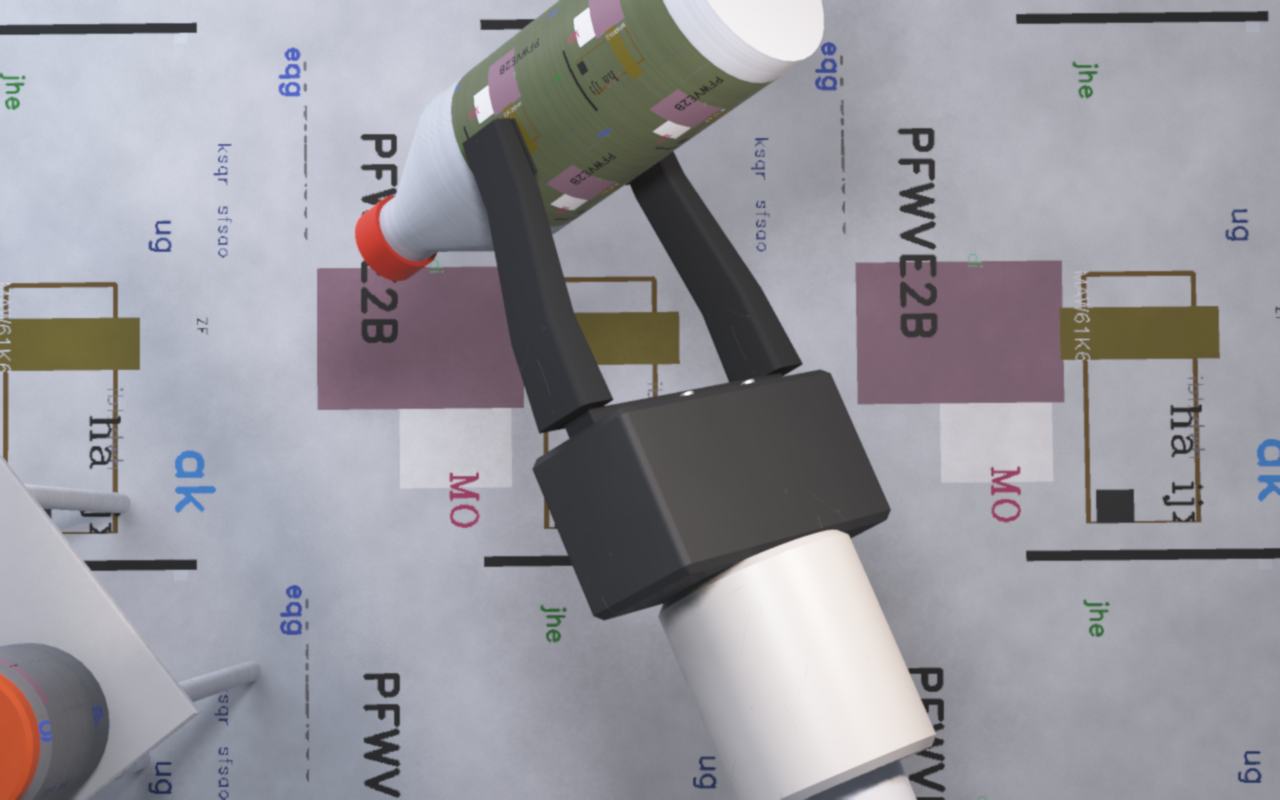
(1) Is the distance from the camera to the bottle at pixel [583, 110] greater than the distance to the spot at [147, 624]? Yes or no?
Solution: no
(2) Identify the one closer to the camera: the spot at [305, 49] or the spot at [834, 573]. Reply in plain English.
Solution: It looks like the spot at [834, 573] is nearer.
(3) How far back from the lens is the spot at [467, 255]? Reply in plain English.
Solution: I'd estimate 1.30 m.
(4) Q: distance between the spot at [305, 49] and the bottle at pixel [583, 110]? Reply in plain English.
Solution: The distance is about 0.46 m.
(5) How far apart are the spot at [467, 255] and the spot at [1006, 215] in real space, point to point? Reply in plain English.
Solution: Somewhere around 0.27 m.
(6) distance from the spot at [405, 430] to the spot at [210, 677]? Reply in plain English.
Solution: roughly 0.19 m
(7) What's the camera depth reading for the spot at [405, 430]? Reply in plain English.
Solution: Roughly 1.29 m from the viewpoint.
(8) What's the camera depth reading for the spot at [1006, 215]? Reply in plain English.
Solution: Close to 1.30 m.
